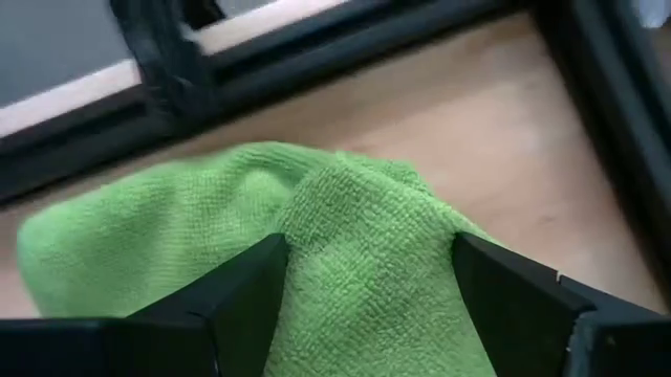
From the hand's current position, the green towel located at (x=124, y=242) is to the left.
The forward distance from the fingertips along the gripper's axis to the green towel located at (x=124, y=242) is 1.0 cm.
